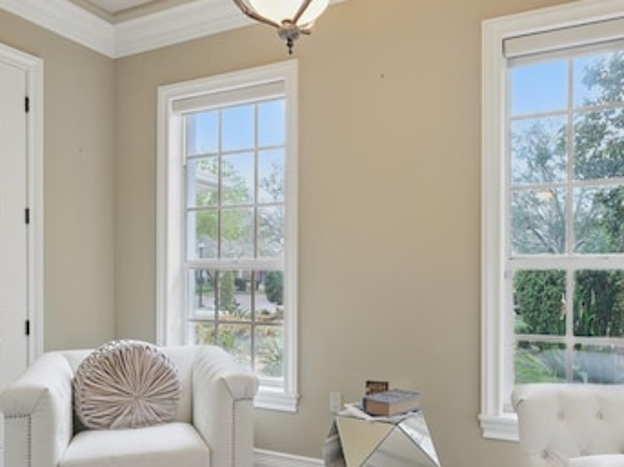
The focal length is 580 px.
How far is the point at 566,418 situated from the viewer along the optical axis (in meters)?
1.99

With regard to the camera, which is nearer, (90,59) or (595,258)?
(595,258)

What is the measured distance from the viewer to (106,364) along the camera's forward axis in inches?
104

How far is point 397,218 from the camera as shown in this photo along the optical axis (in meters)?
2.91

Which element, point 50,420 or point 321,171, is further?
point 321,171

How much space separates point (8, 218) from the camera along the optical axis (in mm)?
3148

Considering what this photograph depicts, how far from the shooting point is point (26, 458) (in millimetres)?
2129

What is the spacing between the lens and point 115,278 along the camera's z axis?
378cm

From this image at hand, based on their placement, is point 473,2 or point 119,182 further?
point 119,182

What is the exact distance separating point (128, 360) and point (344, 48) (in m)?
1.93

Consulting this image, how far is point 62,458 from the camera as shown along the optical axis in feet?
7.20

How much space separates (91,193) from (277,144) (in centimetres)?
125

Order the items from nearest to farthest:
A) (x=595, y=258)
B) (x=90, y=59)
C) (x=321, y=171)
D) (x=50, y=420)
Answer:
(x=50, y=420) → (x=595, y=258) → (x=321, y=171) → (x=90, y=59)

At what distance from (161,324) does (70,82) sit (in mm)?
1572

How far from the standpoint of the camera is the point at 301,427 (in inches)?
122

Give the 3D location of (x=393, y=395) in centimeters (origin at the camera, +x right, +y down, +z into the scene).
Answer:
(35, 69, 241)

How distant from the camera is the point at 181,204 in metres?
3.70

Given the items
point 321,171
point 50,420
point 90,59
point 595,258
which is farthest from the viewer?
point 90,59

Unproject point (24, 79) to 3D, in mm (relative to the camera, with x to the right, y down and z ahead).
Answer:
(-1605, -854, 3300)

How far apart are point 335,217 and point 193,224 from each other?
3.51 feet

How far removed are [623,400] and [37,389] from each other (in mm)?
2150

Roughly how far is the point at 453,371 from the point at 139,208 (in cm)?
221

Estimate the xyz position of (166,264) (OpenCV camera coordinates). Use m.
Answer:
(-0.91, 0.20, 3.61)
